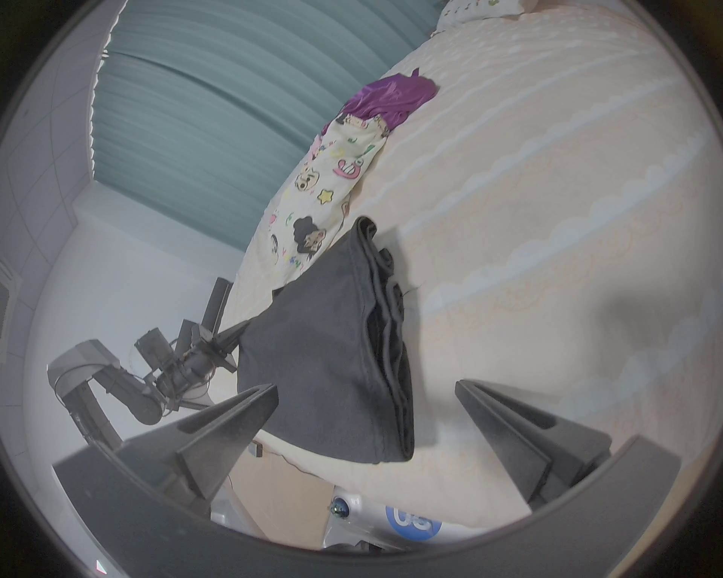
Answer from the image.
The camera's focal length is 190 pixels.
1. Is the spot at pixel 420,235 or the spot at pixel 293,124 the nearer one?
spot at pixel 420,235
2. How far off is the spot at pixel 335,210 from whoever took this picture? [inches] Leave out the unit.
9.7
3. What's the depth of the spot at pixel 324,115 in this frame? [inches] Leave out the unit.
43.5
